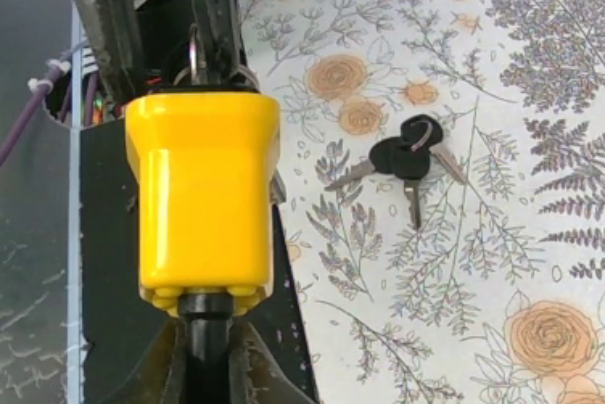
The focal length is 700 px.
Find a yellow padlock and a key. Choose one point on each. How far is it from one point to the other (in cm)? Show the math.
Yellow padlock: at (203, 137), depth ≈ 12.0 cm
Key: at (374, 163), depth ≈ 40.4 cm
Gap in the image plane ≈ 10.0 cm
Depth gap = 40.4 − 12.0 = 28.4 cm
Distance = √(gap in the image plane² + depth gap²) = √(10.0² + 28.4²) = 30.1 cm
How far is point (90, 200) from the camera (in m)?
0.447
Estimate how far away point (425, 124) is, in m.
0.402
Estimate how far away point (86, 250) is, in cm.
42.6
